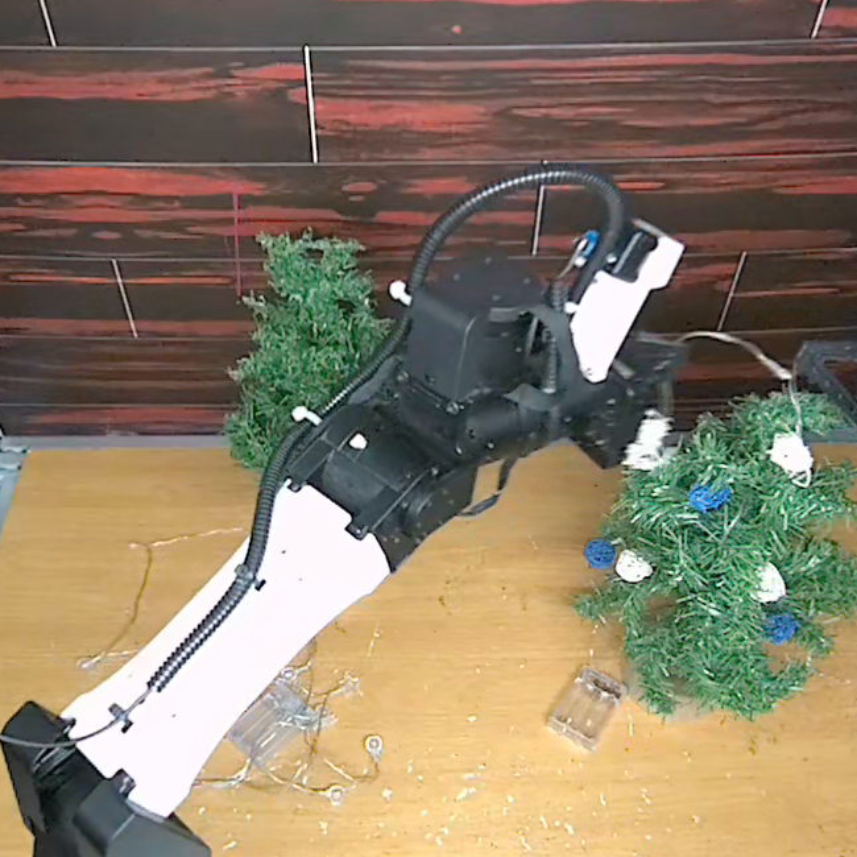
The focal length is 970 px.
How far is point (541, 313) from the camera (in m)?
0.509
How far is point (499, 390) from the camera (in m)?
0.535
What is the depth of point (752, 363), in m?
0.646
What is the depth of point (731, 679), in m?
0.839
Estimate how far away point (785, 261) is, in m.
1.036
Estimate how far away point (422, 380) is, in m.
0.530
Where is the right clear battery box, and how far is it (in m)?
(588, 699), 0.984 m
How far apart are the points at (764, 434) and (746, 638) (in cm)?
18.5
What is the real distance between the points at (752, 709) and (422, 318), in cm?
51.5
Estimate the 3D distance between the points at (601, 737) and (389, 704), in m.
0.215
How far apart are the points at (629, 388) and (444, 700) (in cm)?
49.6
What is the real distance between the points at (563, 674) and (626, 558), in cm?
20.6
